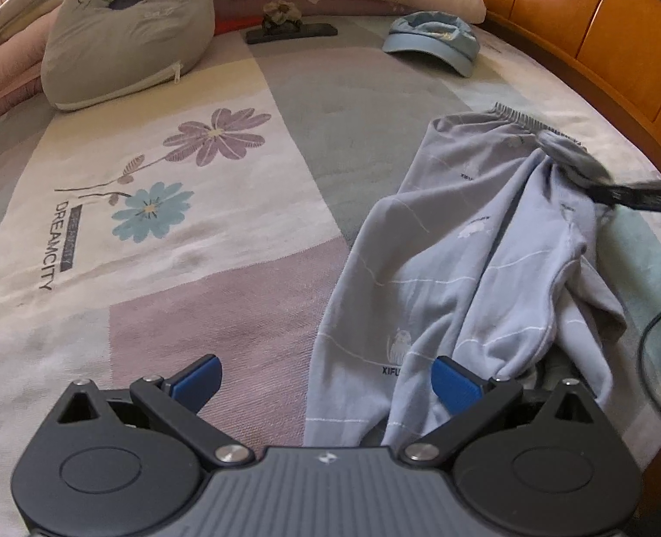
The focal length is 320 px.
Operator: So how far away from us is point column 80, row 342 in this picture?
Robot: approx. 16.6 centimeters
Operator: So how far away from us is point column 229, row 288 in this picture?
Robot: approx. 19.8 centimeters
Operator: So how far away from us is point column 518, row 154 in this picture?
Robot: approx. 29.2 centimeters
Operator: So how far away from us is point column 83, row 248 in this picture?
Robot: approx. 20.8 centimeters
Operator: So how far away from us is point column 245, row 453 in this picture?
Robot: approx. 6.0 centimeters
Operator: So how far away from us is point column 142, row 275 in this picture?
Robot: approx. 19.9 centimeters
